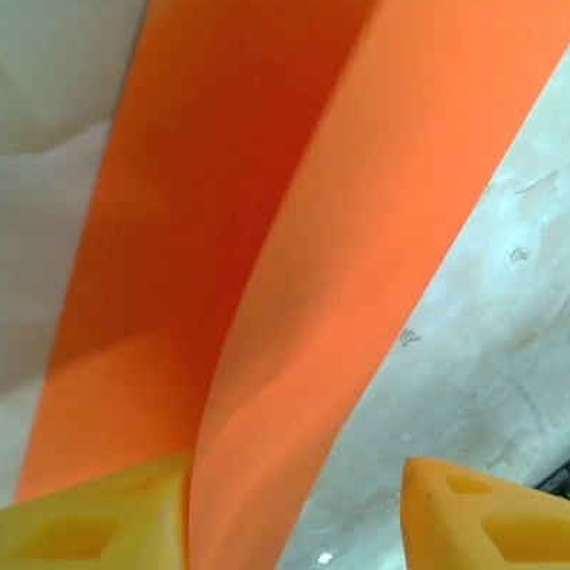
If the hand keeps moving straight where it points, how far until the fingertips are level with the orange sheet @ (x=334, y=82)? (Unit: cm)
3.2 cm
Alignment to the orange sheet @ (x=334, y=82), two components please: lateral and vertical. (Unit: cm)
right 0.5 cm, up 5.9 cm
